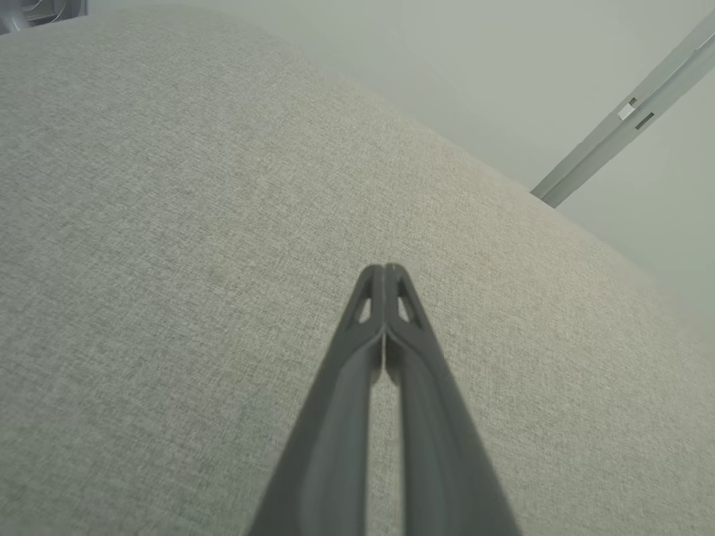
The estimated depth of the spot at pixel (240,437) from the camera is 145 millimeters.
Comparing the spot at pixel (471,126) with the spot at pixel (167,98), the object at greater depth is the spot at pixel (471,126).
From the spot at pixel (458,180) to the spot at pixel (167,98) it is 250 millimeters.
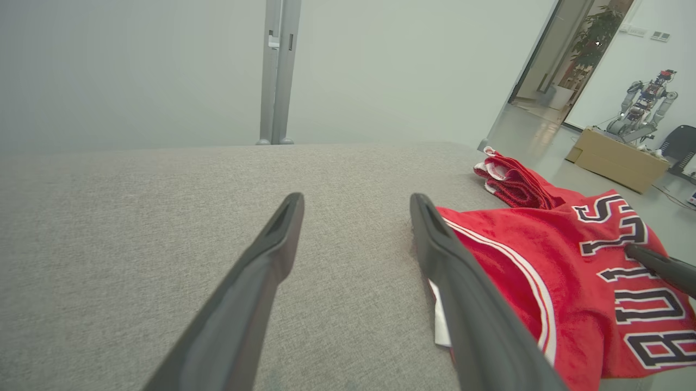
The estimated depth of the garment at (544,261) from the camera is 230 millimeters.
Comparing the spot at pixel (410,15) with the spot at pixel (493,308), the object at greater depth is the spot at pixel (410,15).
From the garment at (544,261) to the spot at pixel (68,297) it is 362 millimeters.
